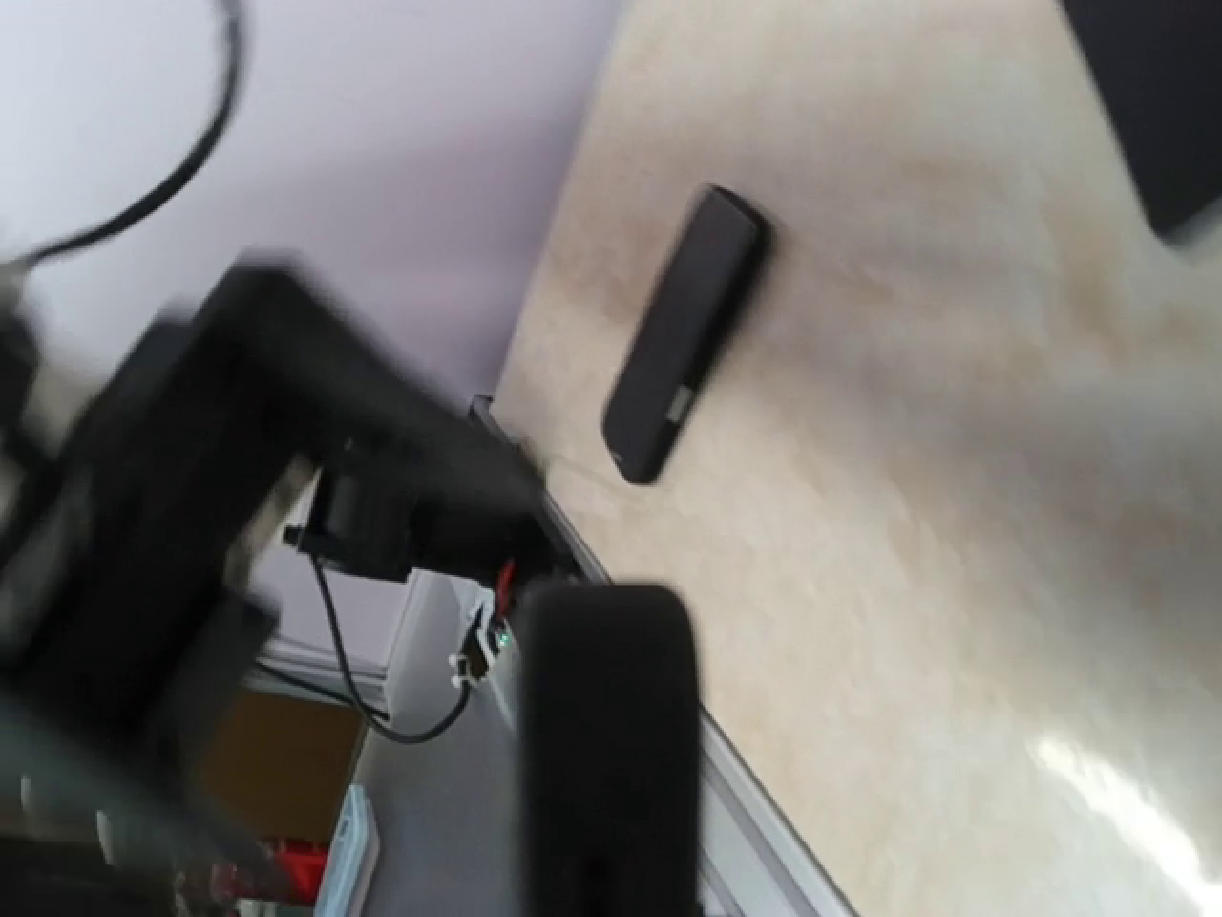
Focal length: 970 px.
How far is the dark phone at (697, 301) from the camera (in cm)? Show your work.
Physical size: about 15.2 cm
Endpoints: (618, 468), (744, 202)
Apparent size = sqrt((744 - 618)^2 + (468 - 202)^2) = 294 px
Depth = focal length * physical size / apparent size = 970 * 15.2 / 294 = 50.1 cm
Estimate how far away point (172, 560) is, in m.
0.21
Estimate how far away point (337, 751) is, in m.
1.58
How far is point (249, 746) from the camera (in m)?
1.53
